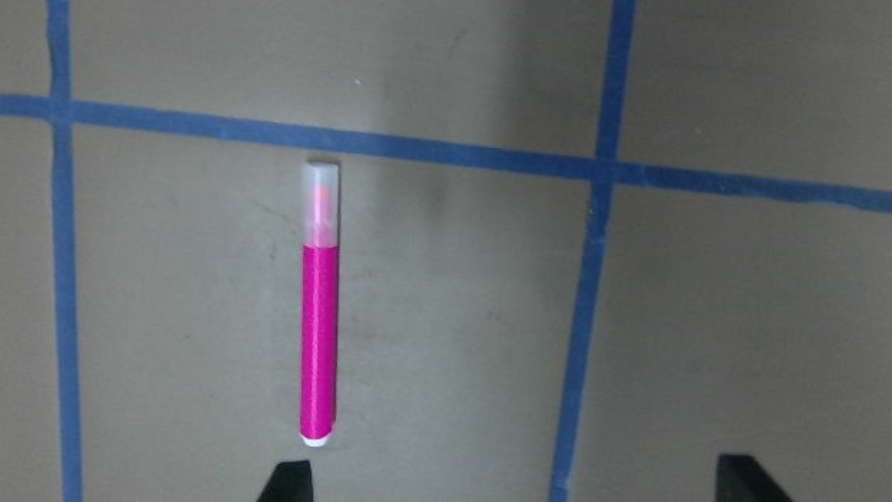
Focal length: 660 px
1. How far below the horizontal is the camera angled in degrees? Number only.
76
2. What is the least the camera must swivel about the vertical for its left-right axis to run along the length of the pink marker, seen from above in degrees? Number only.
86
